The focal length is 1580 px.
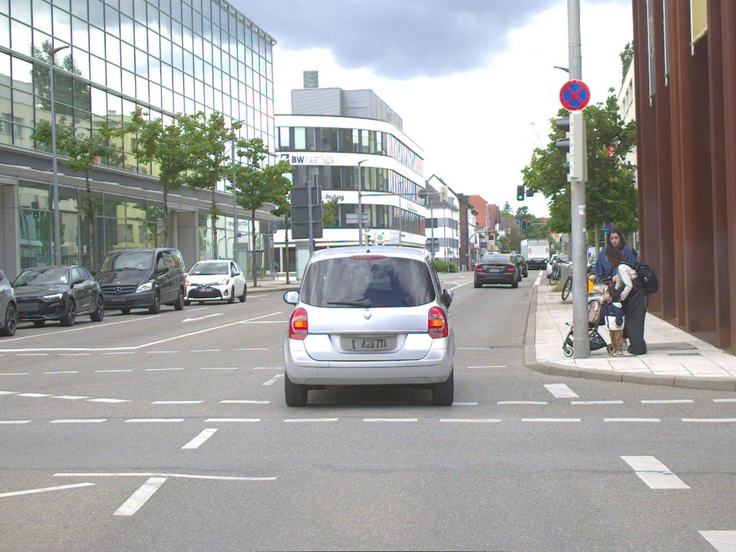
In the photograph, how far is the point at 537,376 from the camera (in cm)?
1882

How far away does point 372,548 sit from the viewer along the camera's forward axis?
319 inches

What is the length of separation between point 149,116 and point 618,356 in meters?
43.3

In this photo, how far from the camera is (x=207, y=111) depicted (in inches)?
2814

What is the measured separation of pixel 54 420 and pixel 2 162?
36254 mm

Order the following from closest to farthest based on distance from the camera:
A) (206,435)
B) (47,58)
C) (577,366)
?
(206,435) → (577,366) → (47,58)

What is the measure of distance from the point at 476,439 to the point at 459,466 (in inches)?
65.4

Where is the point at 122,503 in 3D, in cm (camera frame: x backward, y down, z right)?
(-956, 137, -149)

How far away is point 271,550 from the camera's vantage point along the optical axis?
26.2 ft

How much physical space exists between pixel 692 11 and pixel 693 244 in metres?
3.99

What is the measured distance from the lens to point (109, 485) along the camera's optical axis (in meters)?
10.3

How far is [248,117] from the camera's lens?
72445 millimetres

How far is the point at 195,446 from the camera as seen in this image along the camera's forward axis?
40.4ft

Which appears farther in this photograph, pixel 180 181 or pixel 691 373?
pixel 180 181

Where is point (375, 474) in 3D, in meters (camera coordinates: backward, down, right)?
(-10.66, 1.34, 0.05)

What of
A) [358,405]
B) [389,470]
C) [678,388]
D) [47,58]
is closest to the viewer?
[389,470]

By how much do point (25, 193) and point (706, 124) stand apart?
1413 inches

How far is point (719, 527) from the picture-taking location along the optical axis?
8694 millimetres

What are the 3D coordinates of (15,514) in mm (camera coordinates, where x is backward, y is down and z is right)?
(-9191, 1381, -2051)

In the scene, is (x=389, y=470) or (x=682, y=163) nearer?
(x=389, y=470)

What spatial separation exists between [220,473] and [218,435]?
219 centimetres

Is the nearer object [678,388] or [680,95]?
[678,388]

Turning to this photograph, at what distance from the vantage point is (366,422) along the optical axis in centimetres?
1388
